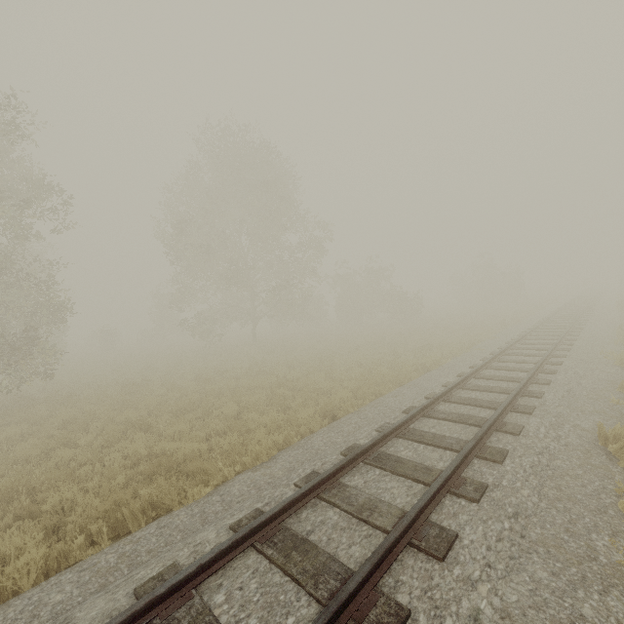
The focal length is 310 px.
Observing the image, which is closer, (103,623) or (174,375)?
(103,623)

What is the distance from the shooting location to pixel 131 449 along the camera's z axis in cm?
774

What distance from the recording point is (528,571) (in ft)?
11.3

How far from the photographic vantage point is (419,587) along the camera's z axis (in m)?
3.24

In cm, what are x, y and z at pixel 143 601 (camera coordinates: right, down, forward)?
(-171, 293, 317)

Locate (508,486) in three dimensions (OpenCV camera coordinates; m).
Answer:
(2.95, 2.62, 4.69)

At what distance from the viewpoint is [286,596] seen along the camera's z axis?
3309mm

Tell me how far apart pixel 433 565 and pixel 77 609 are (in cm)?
399

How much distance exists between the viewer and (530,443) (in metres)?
5.84

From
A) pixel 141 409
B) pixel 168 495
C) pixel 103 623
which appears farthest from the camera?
pixel 141 409

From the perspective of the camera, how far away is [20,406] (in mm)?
14188

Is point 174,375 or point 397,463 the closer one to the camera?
point 397,463

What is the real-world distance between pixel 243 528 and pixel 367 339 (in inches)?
748

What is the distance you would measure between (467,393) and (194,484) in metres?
7.30

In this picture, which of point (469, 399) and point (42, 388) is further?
point (42, 388)

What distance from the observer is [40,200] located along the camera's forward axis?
14.5m

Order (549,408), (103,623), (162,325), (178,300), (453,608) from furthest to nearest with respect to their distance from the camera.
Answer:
(162,325), (178,300), (549,408), (103,623), (453,608)

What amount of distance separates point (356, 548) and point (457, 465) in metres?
2.18

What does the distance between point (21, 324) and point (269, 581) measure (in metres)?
22.1

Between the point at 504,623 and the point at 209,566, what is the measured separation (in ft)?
10.2

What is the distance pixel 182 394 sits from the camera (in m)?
13.3

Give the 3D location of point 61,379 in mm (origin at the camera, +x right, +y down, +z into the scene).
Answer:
(-15956, 4323, 19906)

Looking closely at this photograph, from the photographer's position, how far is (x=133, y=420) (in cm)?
1034
